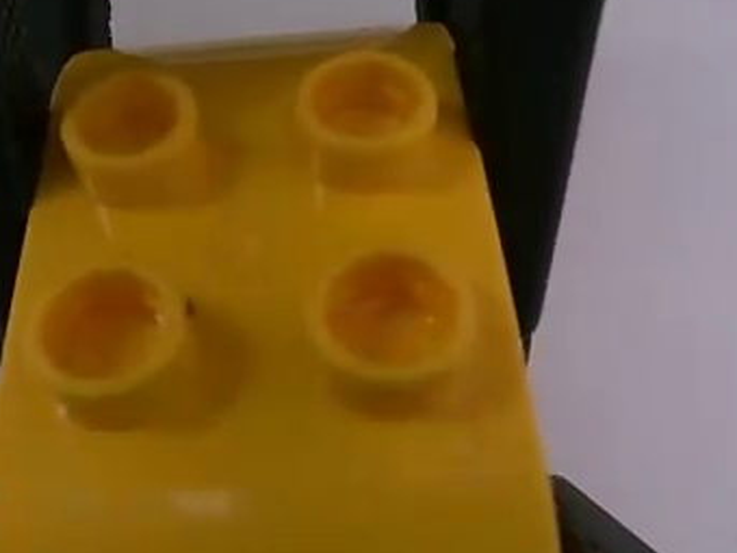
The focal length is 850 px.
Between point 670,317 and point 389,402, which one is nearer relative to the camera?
point 389,402

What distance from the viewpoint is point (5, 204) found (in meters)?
0.064

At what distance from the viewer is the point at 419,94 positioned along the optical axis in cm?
6.5

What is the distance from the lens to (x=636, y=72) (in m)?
0.164

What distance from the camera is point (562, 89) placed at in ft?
0.215

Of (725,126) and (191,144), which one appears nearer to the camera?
(191,144)

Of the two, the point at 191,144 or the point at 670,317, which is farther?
the point at 670,317

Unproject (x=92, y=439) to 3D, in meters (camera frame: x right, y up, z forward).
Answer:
(-0.018, -0.011, 0.054)

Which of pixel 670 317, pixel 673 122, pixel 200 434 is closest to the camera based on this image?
pixel 200 434

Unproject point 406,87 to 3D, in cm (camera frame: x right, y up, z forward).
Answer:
(0.3, 1.4, 6.6)

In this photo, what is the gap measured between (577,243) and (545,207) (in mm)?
68

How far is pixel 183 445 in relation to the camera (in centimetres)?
5.4

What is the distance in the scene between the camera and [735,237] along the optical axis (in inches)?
5.77

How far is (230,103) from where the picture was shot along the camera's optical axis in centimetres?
6.8

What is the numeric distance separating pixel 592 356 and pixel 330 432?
8.2cm

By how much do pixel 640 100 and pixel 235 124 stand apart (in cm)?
11.2

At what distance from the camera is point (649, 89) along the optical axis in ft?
0.532

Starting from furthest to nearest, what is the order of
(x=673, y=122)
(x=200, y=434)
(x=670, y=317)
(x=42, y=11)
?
(x=673, y=122) → (x=670, y=317) → (x=42, y=11) → (x=200, y=434)

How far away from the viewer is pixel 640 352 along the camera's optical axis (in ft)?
0.431

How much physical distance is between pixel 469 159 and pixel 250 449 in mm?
27

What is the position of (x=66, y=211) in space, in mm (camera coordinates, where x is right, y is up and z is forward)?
(-23, 5, 62)
